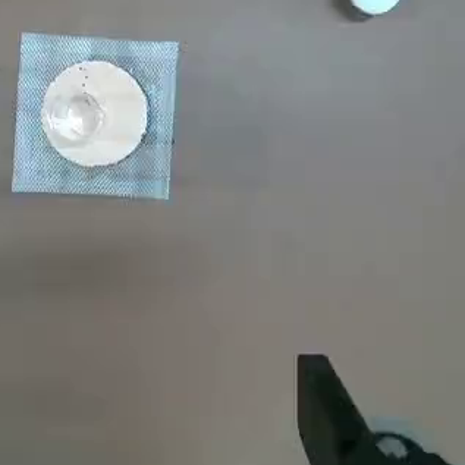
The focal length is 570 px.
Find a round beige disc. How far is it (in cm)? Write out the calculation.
Pixel: (94, 113)
Edge pixels: (57, 77), (132, 151)
Size in pixels = sqrt((132 - 57)^2 + (151 - 77)^2) = 105 px
True size: about 8.2 cm
Distance = focal length * true size / size in pixels = 570 * 8.2 / 105 = 44.5 cm
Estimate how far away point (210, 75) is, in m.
0.571
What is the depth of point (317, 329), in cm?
59.2
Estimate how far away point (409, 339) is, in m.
0.591
